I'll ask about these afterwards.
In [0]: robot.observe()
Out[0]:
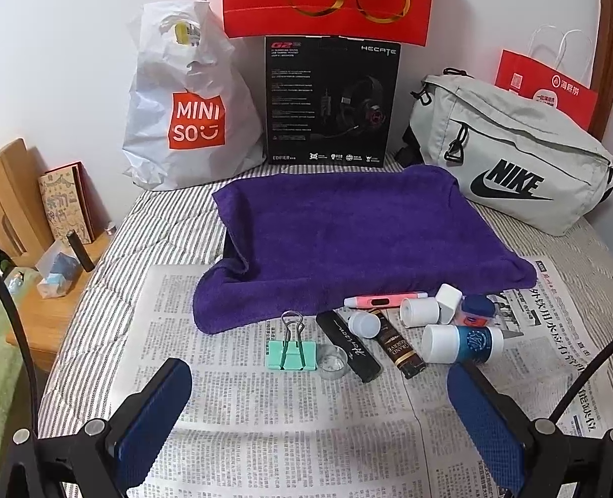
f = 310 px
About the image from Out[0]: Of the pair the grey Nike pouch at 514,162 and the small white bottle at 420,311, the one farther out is the grey Nike pouch.
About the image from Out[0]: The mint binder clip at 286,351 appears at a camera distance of 25.4 cm.
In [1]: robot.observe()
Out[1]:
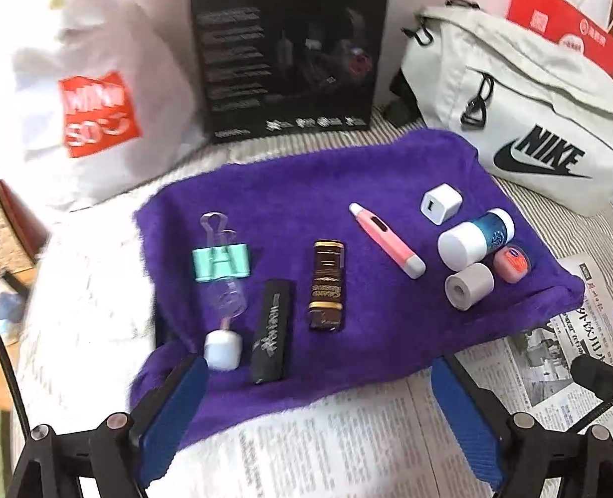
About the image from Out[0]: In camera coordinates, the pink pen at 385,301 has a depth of 29.4 cm.
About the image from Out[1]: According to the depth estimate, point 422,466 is 15.5 cm from the camera.
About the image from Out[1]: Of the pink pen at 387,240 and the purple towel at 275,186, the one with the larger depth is the purple towel.
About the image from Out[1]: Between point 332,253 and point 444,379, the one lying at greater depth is point 332,253.
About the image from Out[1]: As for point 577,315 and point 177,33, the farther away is point 177,33.
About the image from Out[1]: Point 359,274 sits 24.5 cm from the camera.
